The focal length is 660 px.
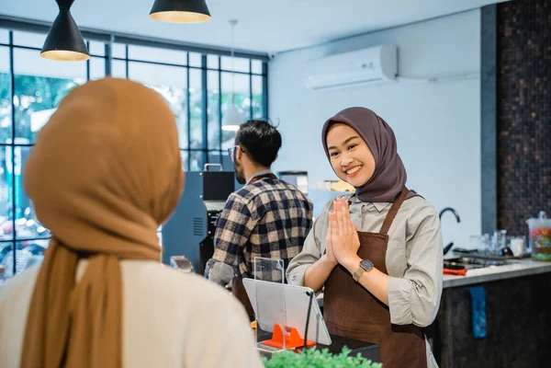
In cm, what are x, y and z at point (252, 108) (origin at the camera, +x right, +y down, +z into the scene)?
(-35, -114, 991)

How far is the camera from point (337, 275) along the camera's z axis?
217 cm

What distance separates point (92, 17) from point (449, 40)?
398 centimetres

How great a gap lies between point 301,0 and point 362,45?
1920mm

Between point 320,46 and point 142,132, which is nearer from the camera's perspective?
point 142,132

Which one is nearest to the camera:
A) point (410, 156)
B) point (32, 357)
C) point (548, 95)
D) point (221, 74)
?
point (32, 357)

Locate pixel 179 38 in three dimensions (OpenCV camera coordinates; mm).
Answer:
(-1264, -1917, 8664)

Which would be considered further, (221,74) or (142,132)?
(221,74)

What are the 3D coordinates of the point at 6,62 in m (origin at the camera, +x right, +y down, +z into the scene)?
(-3.22, -1.46, 7.89)

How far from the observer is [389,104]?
795 centimetres

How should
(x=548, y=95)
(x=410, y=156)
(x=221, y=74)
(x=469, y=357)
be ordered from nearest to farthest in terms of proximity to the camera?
(x=469, y=357), (x=548, y=95), (x=410, y=156), (x=221, y=74)

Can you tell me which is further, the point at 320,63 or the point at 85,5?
the point at 320,63

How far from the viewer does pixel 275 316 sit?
1.92 m

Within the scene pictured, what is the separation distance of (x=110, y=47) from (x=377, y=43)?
11.2ft

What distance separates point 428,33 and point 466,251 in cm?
331

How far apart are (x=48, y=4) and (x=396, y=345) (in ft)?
19.3

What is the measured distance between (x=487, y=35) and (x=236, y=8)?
2.61 meters

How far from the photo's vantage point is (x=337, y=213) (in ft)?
7.06

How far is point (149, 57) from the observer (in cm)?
898

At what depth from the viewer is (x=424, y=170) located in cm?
753

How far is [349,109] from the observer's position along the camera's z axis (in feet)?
7.29

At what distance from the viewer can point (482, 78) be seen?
6.82 meters

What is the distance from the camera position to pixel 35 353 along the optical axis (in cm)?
88
